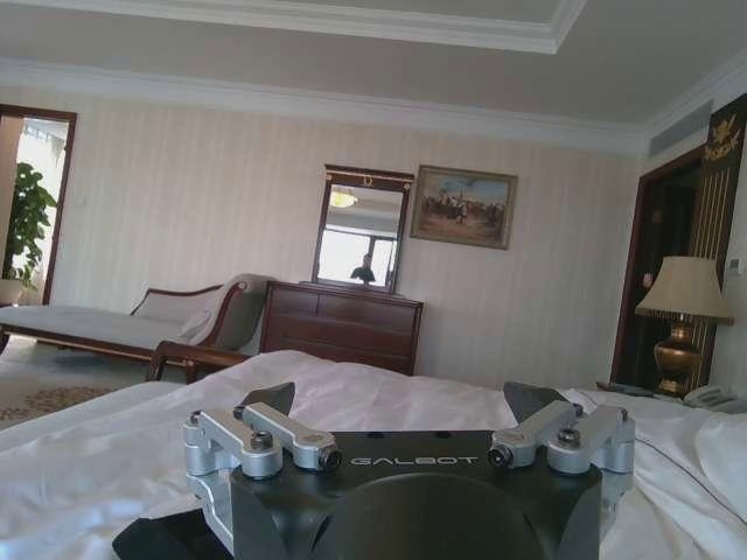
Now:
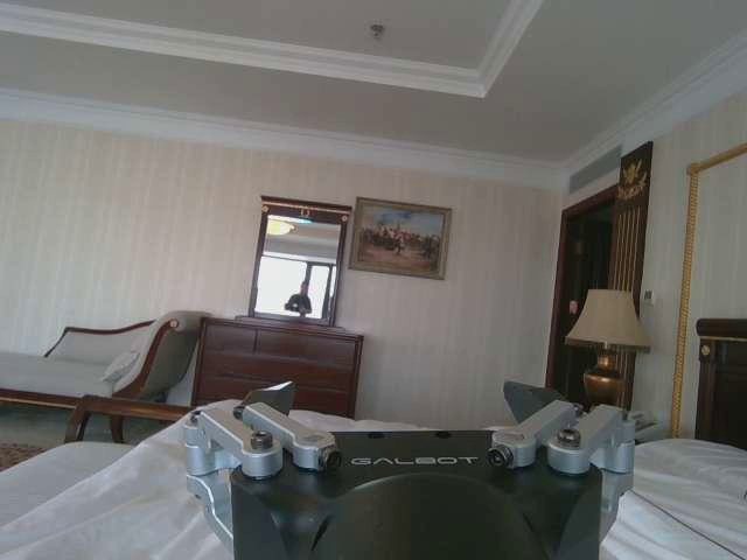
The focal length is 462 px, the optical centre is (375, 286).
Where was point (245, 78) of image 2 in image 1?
[310, 46]
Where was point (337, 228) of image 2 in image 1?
[400, 196]
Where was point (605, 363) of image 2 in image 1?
[680, 335]
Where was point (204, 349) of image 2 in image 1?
[270, 311]
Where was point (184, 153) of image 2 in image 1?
[253, 124]
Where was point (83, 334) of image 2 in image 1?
[163, 295]
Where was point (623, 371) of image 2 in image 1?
[701, 344]
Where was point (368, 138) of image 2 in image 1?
[432, 104]
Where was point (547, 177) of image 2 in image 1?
[624, 141]
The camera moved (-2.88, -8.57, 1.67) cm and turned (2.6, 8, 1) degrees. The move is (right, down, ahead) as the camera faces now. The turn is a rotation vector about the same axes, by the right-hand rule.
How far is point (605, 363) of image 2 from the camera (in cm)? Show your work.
Match in image 1: (680, 335)
Lens distortion: small
Without the rotation = (680, 335) rotated by (-2.6, -8, -1) degrees = (597, 347)
Shift in y = 347 - 363 = -16 px
Pixels from centre = 347 - 286 = 61 px
Depth = (focal length × move down - pixels from centre × move ahead) / shift = (462 × (-8.57) - 61 × 1.67) / (-16) = (-3959.34 - 101.87) / (-16) = -4061.21 / (-16) = 253.8 cm
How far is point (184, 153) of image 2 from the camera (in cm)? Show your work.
Match in image 1: (253, 124)
Lens distortion: small
Without the rotation = (253, 124) rotated by (-2.6, -8, -1) degrees = (181, 143)
Shift in y = 143 - 153 = -10 px
Pixels from centre = 143 - 286 = -143 px
Depth = (focal length × move down - pixels from centre × move ahead) / shift = (462 × (-8.57) - (-143) × 1.67) / (-10) = (-3959.34 - (-238.81)) / (-10) = -3720.53 / (-10) = 372.1 cm
